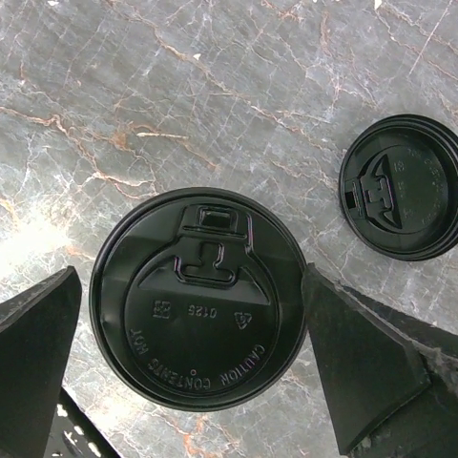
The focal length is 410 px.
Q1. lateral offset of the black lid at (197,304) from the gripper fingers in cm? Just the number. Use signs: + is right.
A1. 0.3

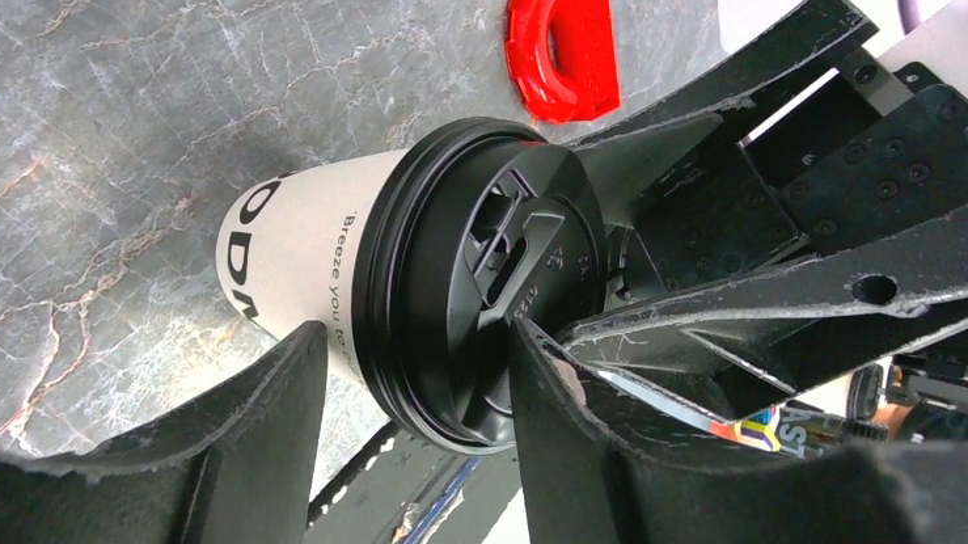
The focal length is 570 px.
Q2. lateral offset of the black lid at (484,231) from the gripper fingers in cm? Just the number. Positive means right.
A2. 1.7

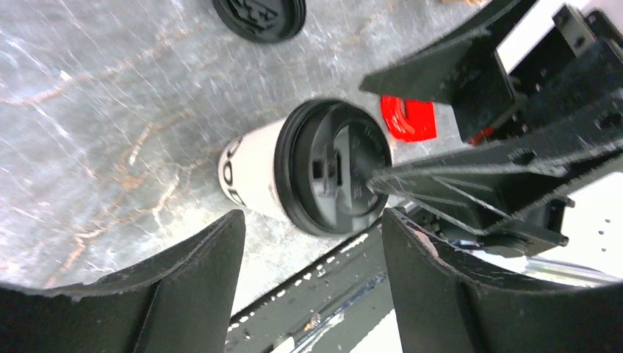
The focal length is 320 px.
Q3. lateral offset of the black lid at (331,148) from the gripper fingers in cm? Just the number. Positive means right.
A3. 1.1

